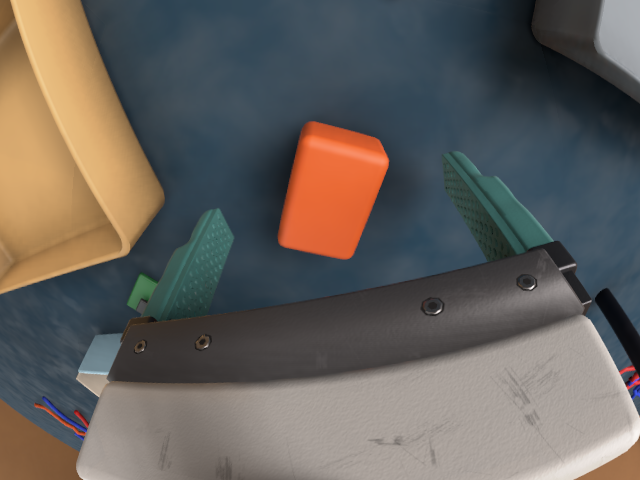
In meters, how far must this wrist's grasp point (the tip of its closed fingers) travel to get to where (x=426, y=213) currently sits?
0.063

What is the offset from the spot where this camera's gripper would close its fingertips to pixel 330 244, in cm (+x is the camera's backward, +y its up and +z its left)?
(-0.3, -2.3, 0.0)

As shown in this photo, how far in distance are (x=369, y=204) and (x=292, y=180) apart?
0.036 metres

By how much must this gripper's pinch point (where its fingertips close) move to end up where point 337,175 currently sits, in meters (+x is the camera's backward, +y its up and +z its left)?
(0.019, 0.007, -0.002)

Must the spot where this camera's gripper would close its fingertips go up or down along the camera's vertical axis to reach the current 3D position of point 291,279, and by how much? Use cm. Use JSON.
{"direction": "down", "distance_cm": 4.7}

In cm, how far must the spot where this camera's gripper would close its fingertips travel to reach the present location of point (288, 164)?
3.0

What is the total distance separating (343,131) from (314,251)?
0.060 meters

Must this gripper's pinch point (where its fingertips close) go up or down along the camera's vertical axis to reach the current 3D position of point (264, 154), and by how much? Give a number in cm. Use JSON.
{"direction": "up", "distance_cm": 2.3}

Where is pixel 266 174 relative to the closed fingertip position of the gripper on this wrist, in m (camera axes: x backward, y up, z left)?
(-0.014, 0.014, 0.034)

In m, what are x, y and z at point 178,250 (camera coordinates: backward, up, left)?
(-0.130, -0.005, 0.062)

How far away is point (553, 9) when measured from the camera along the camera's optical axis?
88 mm

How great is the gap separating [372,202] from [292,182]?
37 mm

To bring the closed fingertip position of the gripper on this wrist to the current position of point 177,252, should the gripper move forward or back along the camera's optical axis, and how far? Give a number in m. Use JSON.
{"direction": "back", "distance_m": 0.022}

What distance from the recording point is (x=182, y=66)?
5.06 inches

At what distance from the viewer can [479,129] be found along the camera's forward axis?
0.477 ft

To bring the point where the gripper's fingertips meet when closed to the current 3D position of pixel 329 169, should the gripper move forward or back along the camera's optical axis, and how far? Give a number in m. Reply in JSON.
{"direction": "back", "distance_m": 0.021}

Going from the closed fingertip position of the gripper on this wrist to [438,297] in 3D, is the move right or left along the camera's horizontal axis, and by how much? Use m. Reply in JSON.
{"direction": "right", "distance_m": 0.018}

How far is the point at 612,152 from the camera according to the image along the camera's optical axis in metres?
0.143

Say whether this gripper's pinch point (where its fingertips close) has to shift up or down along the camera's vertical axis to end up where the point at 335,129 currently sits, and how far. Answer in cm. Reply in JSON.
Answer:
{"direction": "up", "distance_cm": 3.0}

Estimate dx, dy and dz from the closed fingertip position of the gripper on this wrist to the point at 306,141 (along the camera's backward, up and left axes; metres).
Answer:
(0.027, 0.019, 0.011)
